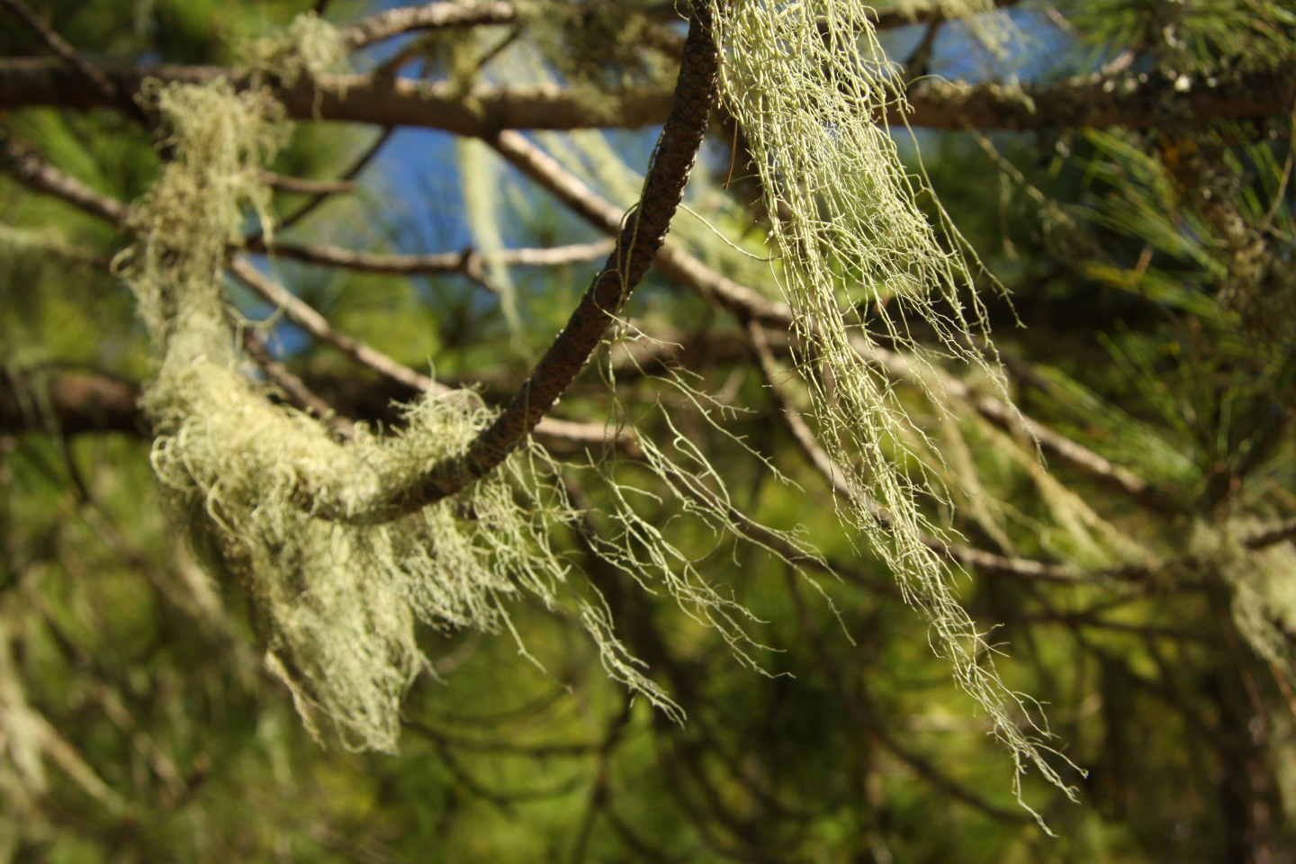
Determine whether the clump of lichen located at (x=288, y=450) is narrower than 7 in.
Yes.
Set the gripper width for the thin twig located at (x=438, y=258): how wide is it?
About 0.3 in.
What's the biggest dimension of the clump of lichen located at (x=288, y=450)?
6.3 in, roughly.
